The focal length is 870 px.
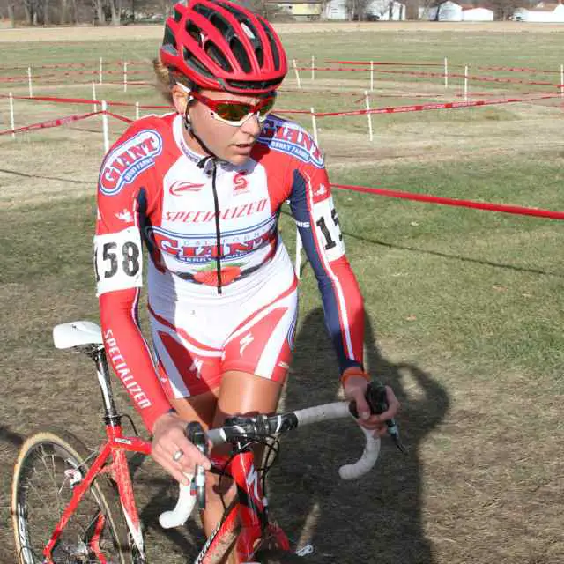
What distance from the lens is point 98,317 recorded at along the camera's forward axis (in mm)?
8117

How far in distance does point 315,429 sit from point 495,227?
6.05 metres

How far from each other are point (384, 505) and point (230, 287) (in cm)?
211

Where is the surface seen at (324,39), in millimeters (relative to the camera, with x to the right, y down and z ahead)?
(3443, -19555, 70000)

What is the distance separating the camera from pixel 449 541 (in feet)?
14.7

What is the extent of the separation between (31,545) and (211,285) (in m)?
1.43

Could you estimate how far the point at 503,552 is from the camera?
436cm

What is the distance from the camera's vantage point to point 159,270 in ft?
11.1

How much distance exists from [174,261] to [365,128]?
2036 cm

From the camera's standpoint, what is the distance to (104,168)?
9.67 ft

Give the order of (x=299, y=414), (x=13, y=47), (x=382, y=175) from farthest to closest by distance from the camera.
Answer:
(x=13, y=47) → (x=382, y=175) → (x=299, y=414)

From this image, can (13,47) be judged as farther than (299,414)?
Yes

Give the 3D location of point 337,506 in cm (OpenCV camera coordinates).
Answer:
(31, 125, 486)

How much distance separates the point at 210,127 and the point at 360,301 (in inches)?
32.1

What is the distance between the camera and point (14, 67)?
43.9 meters

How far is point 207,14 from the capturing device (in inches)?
111

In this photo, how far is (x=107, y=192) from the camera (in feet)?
9.52

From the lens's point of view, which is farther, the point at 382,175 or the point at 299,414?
the point at 382,175

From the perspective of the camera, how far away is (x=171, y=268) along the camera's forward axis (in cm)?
328

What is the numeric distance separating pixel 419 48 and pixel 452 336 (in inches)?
2201

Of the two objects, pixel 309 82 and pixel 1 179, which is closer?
pixel 1 179

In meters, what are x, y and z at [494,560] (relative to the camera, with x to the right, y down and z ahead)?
(1.05, 1.38, 4.30)

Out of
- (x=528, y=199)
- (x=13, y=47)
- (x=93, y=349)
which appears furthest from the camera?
(x=13, y=47)
